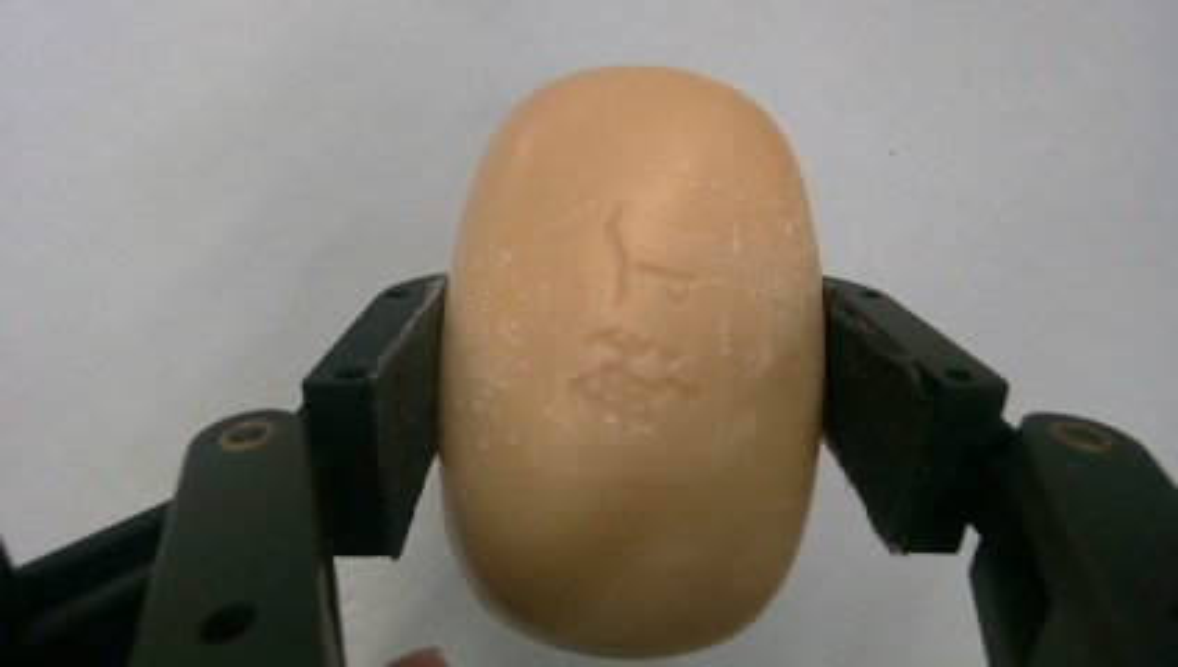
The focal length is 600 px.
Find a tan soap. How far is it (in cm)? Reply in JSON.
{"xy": [632, 332], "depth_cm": 8.0}
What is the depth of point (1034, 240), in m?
0.173
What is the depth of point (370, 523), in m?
0.078
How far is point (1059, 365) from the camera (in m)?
0.166
